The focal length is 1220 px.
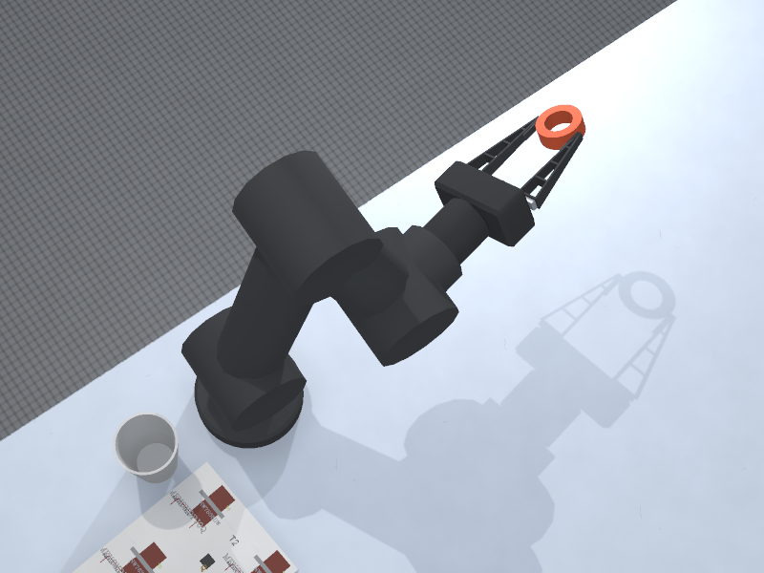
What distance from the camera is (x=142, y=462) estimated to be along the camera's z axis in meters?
1.454

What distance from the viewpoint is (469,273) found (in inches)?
61.57

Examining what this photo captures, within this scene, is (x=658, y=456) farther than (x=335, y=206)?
Yes

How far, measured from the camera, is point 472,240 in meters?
1.282

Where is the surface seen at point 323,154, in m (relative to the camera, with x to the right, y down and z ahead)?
(-0.112, -0.253, 2.333)

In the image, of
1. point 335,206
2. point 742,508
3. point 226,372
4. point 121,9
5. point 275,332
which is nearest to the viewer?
point 335,206

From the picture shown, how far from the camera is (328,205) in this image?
1107mm

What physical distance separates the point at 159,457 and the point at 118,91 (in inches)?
43.53

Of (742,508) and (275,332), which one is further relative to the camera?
(742,508)

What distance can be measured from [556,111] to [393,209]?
0.311m

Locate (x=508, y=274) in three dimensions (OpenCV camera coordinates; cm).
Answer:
(16.2, -1.5, 156.6)

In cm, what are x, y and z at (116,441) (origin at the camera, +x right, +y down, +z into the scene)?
(-29.9, 17.5, 137.6)

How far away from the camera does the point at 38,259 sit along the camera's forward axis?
223.1 centimetres

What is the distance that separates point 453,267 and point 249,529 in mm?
411

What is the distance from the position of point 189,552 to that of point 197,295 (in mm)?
865

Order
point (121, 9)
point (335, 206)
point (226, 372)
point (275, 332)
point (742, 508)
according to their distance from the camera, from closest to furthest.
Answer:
point (335, 206)
point (275, 332)
point (226, 372)
point (742, 508)
point (121, 9)

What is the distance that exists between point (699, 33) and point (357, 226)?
82.0 cm

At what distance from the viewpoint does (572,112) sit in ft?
4.415

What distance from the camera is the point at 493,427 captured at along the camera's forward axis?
1.491 meters

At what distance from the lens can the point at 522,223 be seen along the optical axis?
1.288 meters

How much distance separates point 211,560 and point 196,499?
0.239ft

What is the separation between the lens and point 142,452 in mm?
1458
